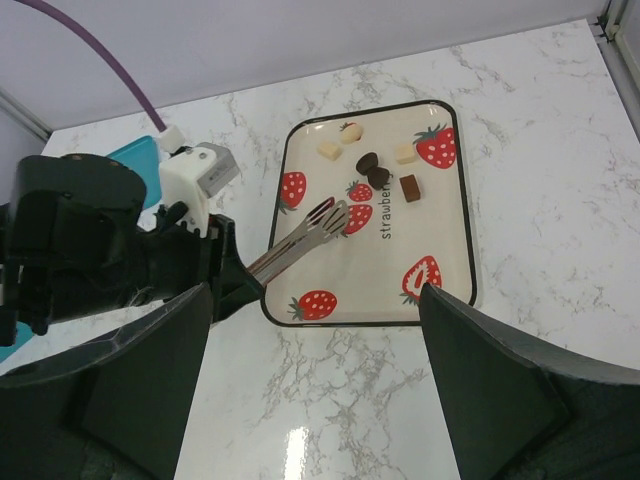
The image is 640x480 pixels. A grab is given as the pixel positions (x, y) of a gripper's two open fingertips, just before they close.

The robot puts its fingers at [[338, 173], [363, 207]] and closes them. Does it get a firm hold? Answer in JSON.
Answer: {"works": false, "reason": "misses"}

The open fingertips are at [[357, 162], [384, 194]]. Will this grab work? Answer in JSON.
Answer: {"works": true}

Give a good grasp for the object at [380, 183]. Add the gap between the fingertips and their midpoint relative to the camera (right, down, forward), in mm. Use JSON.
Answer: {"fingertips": [[345, 175], [403, 172]], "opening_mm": 86, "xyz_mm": [81, -97, 570]}

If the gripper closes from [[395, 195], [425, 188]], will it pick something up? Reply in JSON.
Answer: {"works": true}

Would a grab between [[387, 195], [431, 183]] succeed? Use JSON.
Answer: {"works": true}

